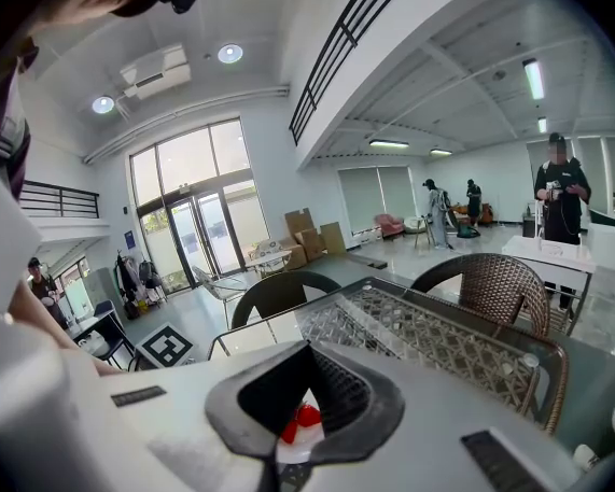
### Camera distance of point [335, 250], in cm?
409 cm.

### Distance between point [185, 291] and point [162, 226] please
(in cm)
173 cm.

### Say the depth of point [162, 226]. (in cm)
328 cm.

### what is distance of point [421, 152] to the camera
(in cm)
392 cm.

